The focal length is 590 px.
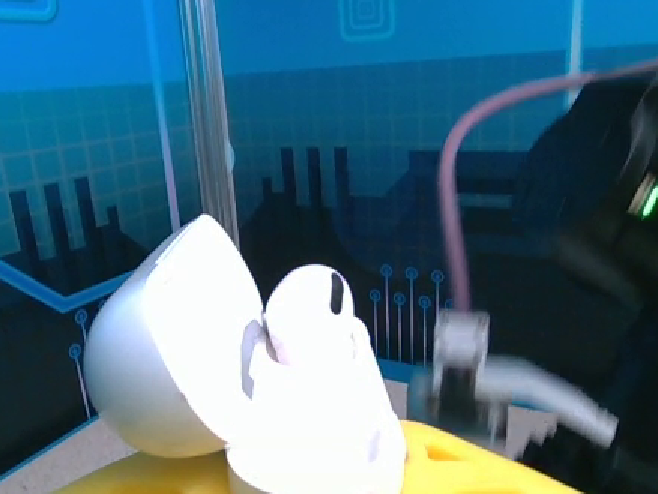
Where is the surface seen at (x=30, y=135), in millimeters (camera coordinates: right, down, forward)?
(-336, -125, 643)

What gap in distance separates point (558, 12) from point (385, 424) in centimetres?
66.7

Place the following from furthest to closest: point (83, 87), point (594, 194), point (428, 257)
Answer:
point (428, 257) → point (83, 87) → point (594, 194)

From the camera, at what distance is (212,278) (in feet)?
0.279

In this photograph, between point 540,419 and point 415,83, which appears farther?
point 415,83

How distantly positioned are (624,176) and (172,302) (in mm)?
160

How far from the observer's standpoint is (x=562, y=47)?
63.8 centimetres

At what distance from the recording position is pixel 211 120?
0.859 metres

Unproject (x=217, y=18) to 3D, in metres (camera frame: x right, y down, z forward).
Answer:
(-0.161, -0.328, 0.832)

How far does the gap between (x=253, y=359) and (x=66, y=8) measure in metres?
0.719

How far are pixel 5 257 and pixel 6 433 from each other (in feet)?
0.658

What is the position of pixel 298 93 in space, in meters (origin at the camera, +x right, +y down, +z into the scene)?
(-0.043, -0.211, 0.804)

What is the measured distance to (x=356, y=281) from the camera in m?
0.842

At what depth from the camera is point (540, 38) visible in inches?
25.43

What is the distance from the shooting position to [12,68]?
617 millimetres

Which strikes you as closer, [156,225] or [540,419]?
[540,419]

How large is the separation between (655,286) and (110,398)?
0.632ft

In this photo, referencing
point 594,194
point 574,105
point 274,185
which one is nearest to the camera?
point 594,194

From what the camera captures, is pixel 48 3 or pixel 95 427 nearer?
pixel 48 3

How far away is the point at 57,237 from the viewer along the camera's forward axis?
684 mm

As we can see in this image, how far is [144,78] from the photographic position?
2.552 feet

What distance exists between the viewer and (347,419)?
7.1 cm
